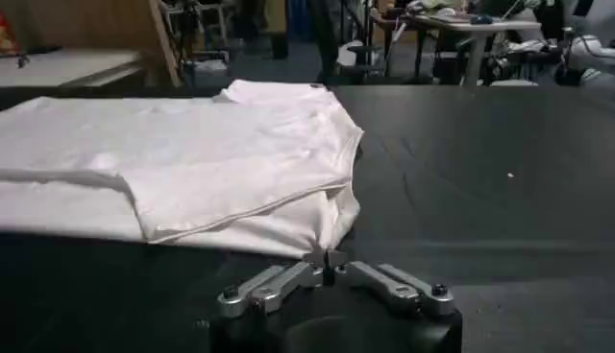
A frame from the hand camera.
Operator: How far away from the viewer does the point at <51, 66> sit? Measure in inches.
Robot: Its depth is about 38.2 inches.
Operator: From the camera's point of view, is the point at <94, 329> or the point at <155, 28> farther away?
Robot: The point at <155, 28> is further.
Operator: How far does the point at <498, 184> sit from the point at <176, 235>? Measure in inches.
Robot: My estimate is 11.8 inches.
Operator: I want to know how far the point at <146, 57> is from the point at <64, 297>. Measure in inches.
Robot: Around 46.4 inches.
